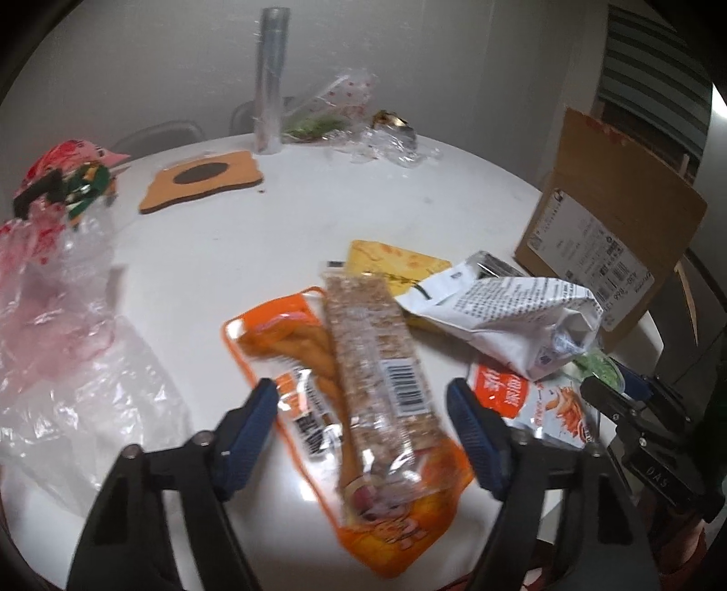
Operator: Is the distance from the camera to point (237, 344) smaller than the distance from the camera to point (402, 89)?
Robot: yes
Operator: Is the distance from the camera to point (502, 197) smaller than the distance from the camera to point (238, 398)?
Robot: no
Operator: Is the distance from the camera to point (317, 247) smaller than the distance from the camera to point (168, 410)?
Robot: no
Operator: Say how far point (502, 197) is from point (376, 523).
Robot: The distance of point (502, 197) from point (376, 523) is about 513 mm.
